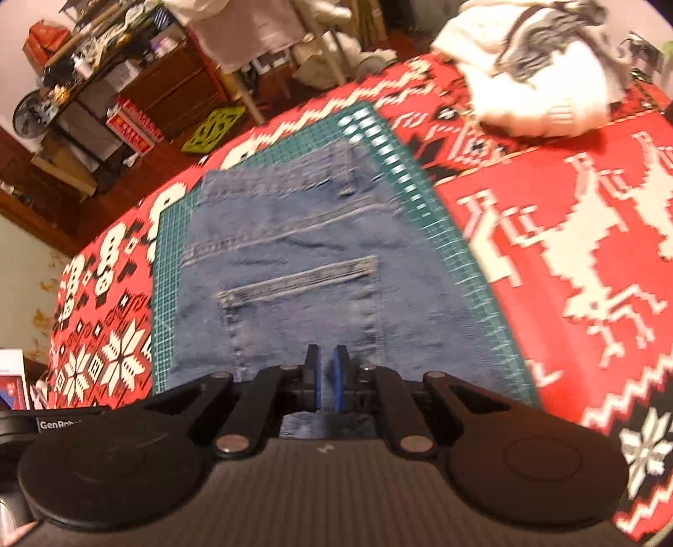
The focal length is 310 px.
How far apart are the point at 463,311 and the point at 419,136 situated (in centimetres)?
17.1

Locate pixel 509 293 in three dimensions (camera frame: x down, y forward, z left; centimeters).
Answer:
(1.1, 17.5, -11.8)

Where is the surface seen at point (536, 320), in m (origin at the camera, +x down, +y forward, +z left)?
(0.028, 0.161, -0.132)

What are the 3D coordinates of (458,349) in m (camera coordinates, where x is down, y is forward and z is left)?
(0.042, 0.162, -0.076)

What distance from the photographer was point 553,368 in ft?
0.47

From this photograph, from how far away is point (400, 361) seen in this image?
172 mm

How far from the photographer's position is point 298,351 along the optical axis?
7.77 inches

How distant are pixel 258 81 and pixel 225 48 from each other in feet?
2.83

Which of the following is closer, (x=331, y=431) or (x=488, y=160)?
(x=331, y=431)

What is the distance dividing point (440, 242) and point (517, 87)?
155 millimetres

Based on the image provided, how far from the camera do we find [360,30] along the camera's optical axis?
3.882ft

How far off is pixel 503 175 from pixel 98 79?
1.97 meters

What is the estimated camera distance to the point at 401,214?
8.44 inches

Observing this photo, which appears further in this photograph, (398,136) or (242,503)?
(398,136)

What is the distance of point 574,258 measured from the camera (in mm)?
163

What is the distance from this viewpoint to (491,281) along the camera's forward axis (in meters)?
0.18

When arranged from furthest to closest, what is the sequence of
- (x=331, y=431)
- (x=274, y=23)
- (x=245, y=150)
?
(x=274, y=23) > (x=245, y=150) > (x=331, y=431)

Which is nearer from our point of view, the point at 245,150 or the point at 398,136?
the point at 398,136

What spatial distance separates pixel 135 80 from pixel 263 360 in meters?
1.79

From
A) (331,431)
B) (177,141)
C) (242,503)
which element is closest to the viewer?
(242,503)

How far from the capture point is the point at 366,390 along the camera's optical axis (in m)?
0.08

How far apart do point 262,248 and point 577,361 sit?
234mm

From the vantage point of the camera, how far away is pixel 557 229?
0.18 meters
